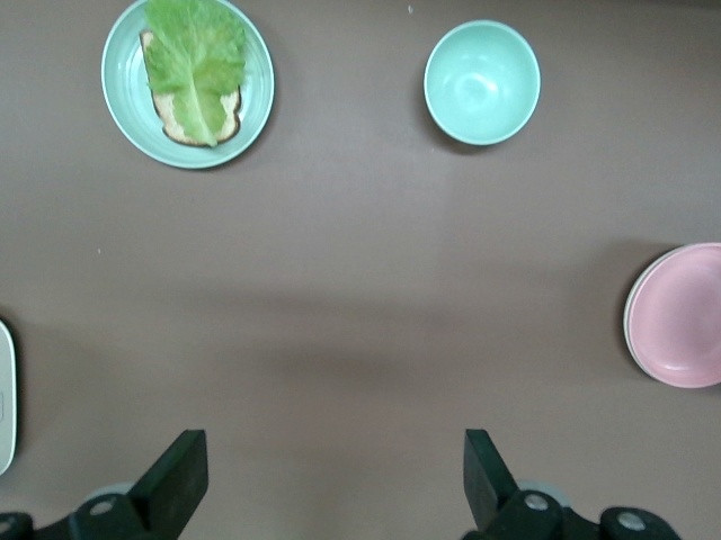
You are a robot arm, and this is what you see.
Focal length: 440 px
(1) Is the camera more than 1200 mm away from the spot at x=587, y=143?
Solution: no
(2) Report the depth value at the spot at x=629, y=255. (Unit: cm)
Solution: 58.7
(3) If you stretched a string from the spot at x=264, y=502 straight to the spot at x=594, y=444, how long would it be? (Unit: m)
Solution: 0.481
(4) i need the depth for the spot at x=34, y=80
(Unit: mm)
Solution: 526
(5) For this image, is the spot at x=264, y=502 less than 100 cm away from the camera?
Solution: yes
